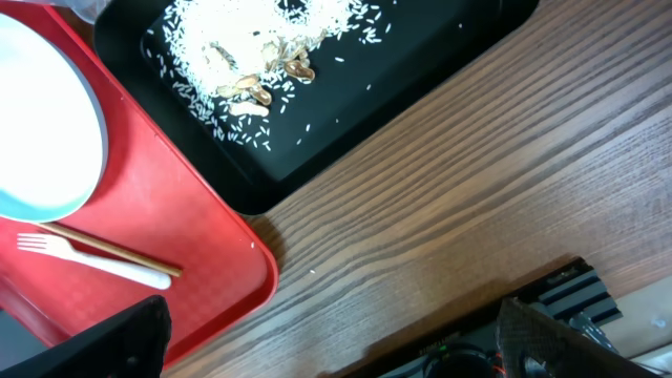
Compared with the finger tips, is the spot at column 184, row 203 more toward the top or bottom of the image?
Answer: top
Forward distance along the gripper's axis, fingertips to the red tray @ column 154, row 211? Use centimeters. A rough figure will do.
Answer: 22 cm
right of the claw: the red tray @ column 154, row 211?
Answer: no
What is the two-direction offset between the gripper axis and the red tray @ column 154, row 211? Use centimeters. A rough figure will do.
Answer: 18 cm to the left and 9 cm down
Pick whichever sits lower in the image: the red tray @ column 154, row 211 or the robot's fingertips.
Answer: the robot's fingertips
